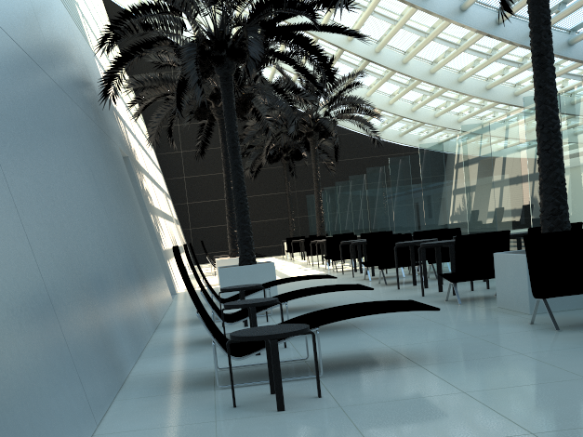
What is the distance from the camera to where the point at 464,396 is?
518cm

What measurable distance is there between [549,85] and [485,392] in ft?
16.9

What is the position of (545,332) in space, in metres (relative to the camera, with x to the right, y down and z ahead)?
(2.32, 1.05, 7.50)

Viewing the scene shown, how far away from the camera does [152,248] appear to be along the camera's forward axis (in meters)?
15.8

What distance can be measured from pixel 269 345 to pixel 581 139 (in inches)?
275

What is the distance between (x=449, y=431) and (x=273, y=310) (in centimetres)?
802

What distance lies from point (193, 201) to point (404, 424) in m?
35.1

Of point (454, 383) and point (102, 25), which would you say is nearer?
point (454, 383)

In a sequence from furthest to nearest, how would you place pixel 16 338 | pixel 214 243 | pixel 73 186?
pixel 214 243, pixel 73 186, pixel 16 338

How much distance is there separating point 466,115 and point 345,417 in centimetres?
2893

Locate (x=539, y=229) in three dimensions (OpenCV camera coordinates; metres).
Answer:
(3.13, 0.16, 10.55)

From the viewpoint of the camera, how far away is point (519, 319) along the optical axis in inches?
336

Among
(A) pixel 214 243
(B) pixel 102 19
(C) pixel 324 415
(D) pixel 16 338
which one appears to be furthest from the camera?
(A) pixel 214 243

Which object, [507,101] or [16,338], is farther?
[507,101]

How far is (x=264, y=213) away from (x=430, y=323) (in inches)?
1211

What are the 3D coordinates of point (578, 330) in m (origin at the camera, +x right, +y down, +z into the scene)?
(2.59, 1.02, 7.42)

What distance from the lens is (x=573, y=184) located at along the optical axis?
11.6m

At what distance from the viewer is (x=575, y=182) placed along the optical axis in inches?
453

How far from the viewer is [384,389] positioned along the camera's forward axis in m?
5.65

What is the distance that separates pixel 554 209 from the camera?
9.33 metres

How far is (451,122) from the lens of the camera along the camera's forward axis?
33.8 m

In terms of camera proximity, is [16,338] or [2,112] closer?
[16,338]

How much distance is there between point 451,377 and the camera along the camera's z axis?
5855 millimetres
